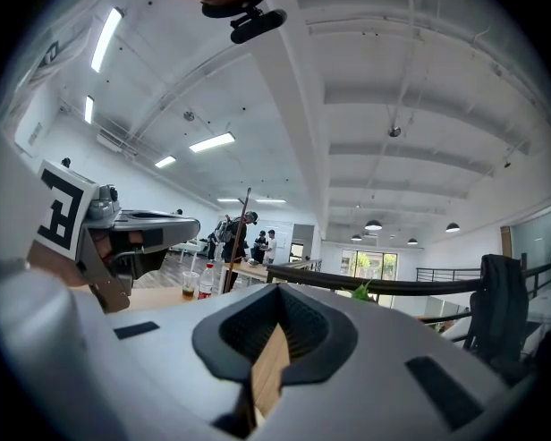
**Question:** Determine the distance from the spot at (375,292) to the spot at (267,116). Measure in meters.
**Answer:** Best guess: 3.3 m.

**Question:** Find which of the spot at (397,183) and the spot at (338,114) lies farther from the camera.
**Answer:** That's the spot at (397,183).

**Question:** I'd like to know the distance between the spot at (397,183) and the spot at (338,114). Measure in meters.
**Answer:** Estimated: 3.4 m.

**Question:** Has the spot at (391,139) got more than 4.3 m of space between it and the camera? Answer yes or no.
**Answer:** no

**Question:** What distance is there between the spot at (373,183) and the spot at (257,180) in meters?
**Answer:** About 4.3 m, straight-line.

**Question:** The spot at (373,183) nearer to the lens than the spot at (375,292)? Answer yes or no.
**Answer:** no

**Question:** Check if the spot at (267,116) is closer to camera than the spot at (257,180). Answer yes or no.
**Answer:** yes

